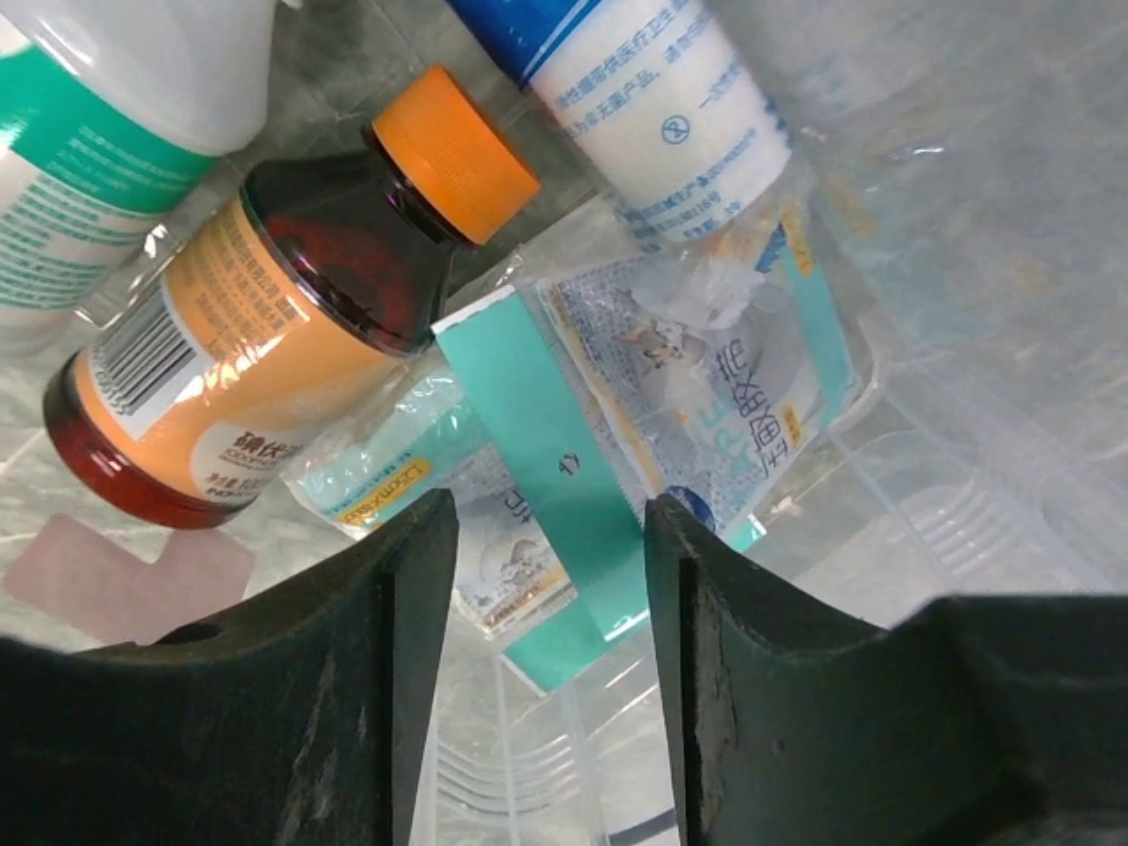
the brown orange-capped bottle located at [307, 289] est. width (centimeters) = 4.0
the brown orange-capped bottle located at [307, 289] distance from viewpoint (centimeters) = 11.5
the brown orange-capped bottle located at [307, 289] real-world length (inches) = 3.8
